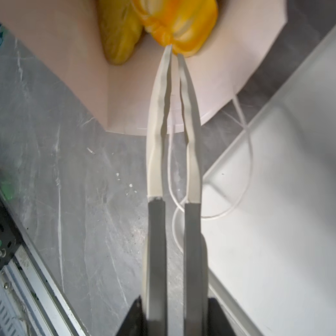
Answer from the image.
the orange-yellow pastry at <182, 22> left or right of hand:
right
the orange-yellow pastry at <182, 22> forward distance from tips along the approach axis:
7.5 inches
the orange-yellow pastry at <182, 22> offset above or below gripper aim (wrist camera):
4.9 inches up
